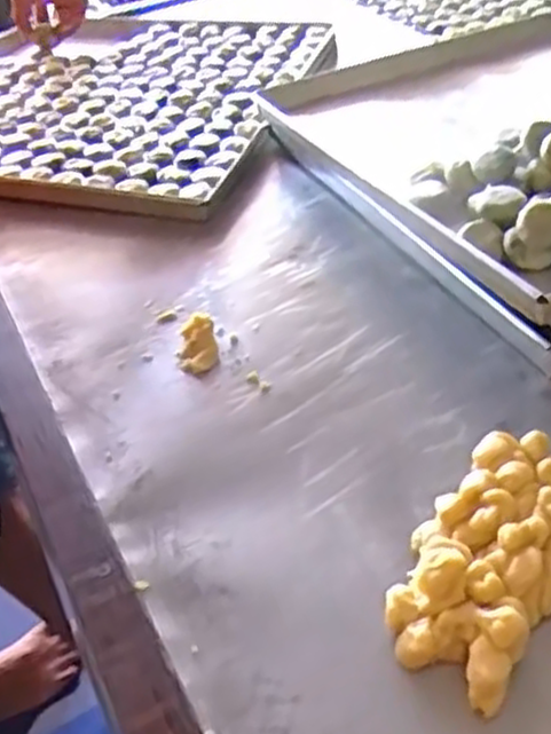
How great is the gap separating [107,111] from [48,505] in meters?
0.637

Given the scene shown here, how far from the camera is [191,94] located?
1102 millimetres

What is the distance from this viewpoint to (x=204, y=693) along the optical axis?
0.494 meters

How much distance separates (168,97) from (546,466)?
753 mm

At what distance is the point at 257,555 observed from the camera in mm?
558

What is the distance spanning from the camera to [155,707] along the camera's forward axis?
0.477 meters

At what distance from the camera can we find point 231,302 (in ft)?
2.497

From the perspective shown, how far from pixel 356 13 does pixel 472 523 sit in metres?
0.953

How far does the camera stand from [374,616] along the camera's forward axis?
1.667 ft

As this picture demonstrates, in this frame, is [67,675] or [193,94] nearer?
[193,94]

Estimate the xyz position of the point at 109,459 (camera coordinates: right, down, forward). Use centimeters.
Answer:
(-11.9, 6.6, 63.9)

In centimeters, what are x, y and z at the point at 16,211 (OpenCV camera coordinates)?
(-27.5, -16.7, 92.8)

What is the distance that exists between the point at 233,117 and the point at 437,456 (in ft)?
1.896

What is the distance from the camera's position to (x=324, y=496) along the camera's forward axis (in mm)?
591

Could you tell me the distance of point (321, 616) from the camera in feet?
1.697

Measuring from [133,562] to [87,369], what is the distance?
0.689 ft

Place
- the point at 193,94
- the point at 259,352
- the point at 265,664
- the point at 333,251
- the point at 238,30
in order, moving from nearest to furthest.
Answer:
the point at 265,664
the point at 259,352
the point at 333,251
the point at 193,94
the point at 238,30

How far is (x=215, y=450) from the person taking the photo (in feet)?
2.079

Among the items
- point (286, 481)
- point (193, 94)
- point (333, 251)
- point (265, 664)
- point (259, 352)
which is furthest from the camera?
point (193, 94)

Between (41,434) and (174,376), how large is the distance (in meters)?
0.108

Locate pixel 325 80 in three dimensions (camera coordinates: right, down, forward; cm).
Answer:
(6.0, -34.3, 100.4)

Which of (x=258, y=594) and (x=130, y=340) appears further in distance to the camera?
(x=130, y=340)
